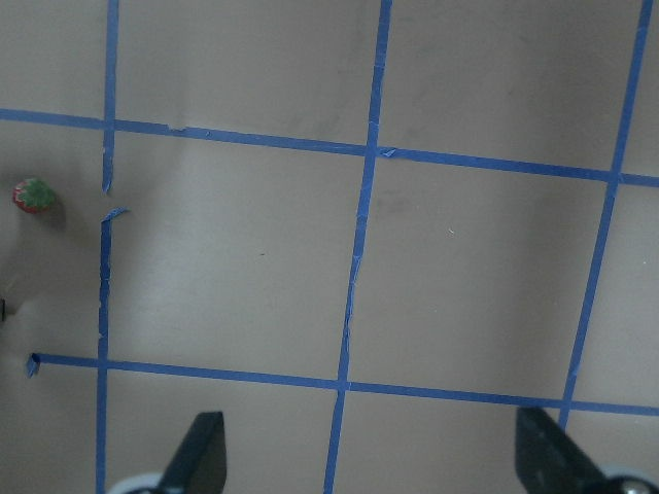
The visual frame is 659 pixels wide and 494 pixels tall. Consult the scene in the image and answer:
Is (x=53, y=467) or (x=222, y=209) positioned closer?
(x=222, y=209)

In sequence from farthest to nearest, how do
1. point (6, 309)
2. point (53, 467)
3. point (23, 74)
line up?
point (53, 467)
point (6, 309)
point (23, 74)

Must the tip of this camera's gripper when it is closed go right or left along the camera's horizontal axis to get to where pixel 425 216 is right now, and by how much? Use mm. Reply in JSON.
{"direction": "right", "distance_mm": 79}

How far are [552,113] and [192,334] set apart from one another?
406mm

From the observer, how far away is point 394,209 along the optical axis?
1.501 feet

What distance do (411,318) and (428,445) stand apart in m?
0.142

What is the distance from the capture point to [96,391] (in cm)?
48.7

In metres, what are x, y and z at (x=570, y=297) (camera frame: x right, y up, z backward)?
(0.240, -0.049, -0.477)

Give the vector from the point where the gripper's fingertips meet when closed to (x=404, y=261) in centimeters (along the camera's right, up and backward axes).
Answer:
(5.9, 4.5, -30.7)

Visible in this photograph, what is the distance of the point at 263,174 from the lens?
0.449m

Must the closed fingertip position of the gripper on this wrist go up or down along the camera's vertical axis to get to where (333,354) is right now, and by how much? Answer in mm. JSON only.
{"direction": "down", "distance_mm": 49}

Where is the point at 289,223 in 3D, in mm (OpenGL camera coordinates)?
(-39, 24, -459)

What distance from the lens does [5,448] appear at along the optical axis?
1.632 feet

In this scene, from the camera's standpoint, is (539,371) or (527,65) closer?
(527,65)

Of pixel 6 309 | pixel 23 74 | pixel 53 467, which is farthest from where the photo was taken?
pixel 53 467

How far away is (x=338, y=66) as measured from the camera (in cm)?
43.3

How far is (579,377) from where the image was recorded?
19.41 inches

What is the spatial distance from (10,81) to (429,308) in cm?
44.4

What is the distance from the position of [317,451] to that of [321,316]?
5.87 inches

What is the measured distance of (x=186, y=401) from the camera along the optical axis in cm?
49.1

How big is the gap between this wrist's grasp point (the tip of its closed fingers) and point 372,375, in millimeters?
337

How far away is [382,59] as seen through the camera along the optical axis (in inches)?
17.01

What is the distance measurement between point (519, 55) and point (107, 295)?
45.0 cm

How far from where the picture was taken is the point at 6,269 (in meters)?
0.462

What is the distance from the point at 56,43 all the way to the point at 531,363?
546 mm

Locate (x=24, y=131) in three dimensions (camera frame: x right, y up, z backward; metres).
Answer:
(-0.282, 0.108, -0.438)

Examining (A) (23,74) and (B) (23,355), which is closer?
(A) (23,74)
